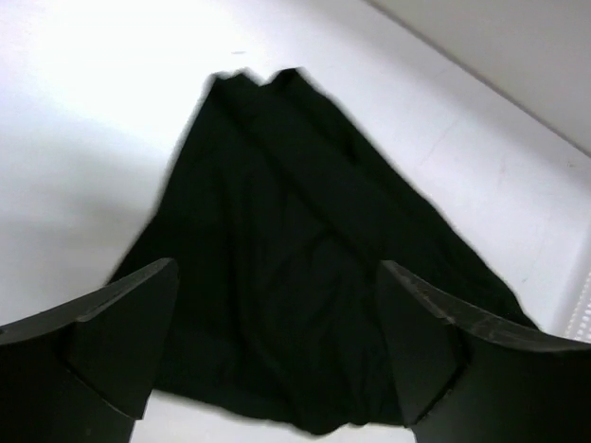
How much distance separates the camera from the table at (x=78, y=110)? In mm, please. No need to be exact.

231

How far is the point at (x=117, y=49) from me, looking through this camera? In mm, please. No need to be exact.

234

what depth is the shorts at (x=277, y=204) at
In mm, please. No need to be exact.

302

Tell me the distance from the viewpoint to the point at (x=291, y=108). In mm, please. No need to be exact.

290

checking depth order, the point at (x=492, y=21) or the point at (x=386, y=38) nearer the camera?

point at (x=492, y=21)

What depth does the camera see the point at (x=38, y=268) at? In mm, please. No need to be exact.

239

Please determine whether the point at (x=511, y=15) is closer to the camera than the point at (x=552, y=146). Return a boolean.

true

Taking depth into account, what's the distance between the point at (x=386, y=38) and the shorts at (x=277, y=204)? In mm, please. No need to be exact.

169

